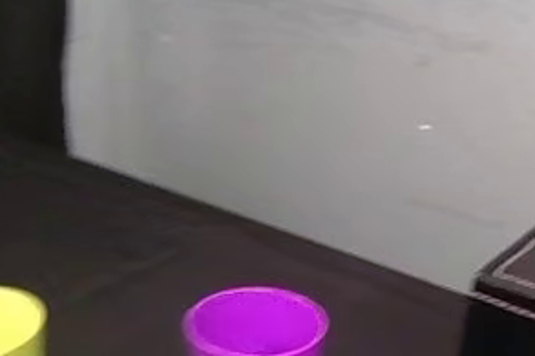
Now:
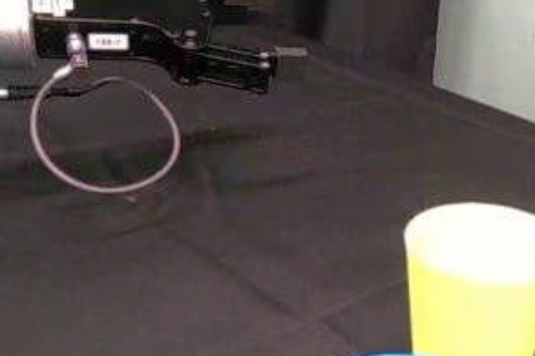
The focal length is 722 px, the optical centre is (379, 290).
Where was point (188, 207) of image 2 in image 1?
out of view
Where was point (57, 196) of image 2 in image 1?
out of view
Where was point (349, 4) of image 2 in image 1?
out of view
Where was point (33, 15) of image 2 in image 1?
out of view
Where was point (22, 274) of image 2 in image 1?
out of view
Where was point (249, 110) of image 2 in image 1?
out of view
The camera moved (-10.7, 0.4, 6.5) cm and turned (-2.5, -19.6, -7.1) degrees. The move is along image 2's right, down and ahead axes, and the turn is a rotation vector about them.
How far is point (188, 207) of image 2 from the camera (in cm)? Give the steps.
Same point in image 1: out of view, so can't triangulate
Depth ~ 47.2 cm
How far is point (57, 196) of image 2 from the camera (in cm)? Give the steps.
Same point in image 1: out of view, so can't triangulate
Depth ~ 47.5 cm
